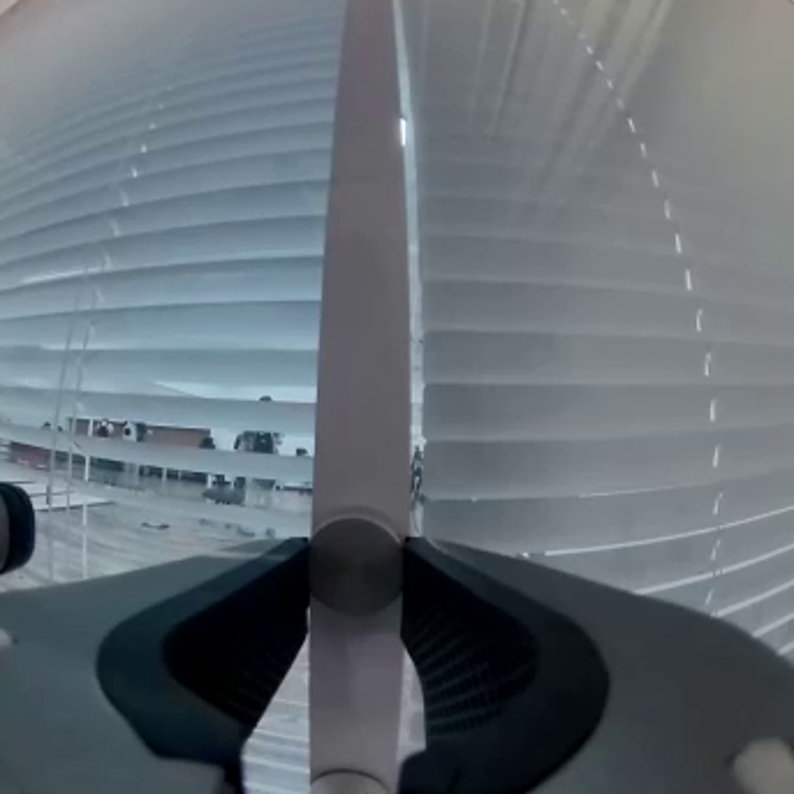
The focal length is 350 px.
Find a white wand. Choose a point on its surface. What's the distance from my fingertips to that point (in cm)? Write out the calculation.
Where the fingertips would meet: pixel (330, 533), depth ≈ 10.7 cm
White wand: pixel (362, 362), depth ≈ 11.6 cm
Ahead = object depth - fingertip depth = 11.6 - 10.7 = 0.9 cm
Right of the fingertips ≈ 1.0 cm
Down from the fingertips ≈ -5.5 cm
Straight-line distance = √(ahead² + right² + down²) = √(0.9² + 1.0² + (-5.5)²) = 5.7 cm
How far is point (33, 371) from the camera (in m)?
0.174
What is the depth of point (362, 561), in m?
0.099
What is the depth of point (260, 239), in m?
0.175
